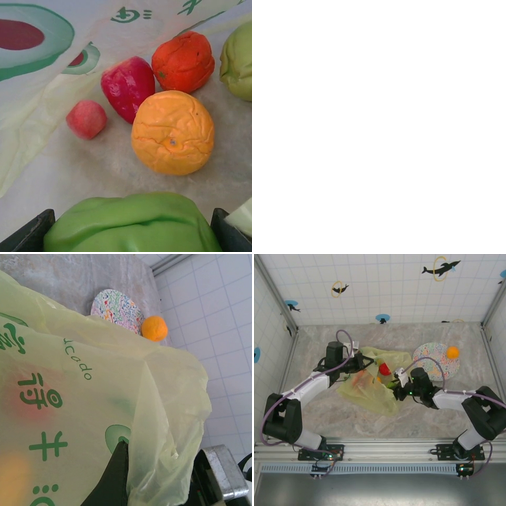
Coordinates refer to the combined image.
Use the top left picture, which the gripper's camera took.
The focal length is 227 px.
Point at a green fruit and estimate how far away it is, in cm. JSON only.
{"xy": [130, 246], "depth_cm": 6.1}
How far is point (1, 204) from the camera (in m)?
0.247
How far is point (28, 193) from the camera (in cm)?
24.4
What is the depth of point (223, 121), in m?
0.214
